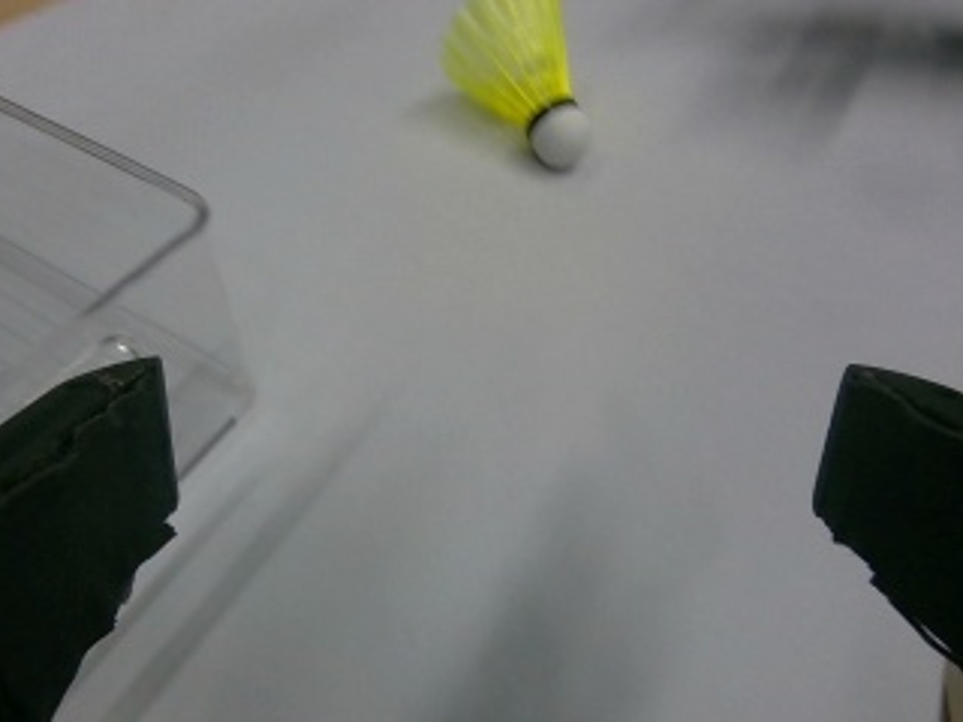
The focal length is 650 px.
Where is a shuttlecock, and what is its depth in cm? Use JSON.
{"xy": [513, 73], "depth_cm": 29.3}
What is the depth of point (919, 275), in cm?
26.7
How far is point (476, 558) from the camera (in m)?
0.185
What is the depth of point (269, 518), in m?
0.189
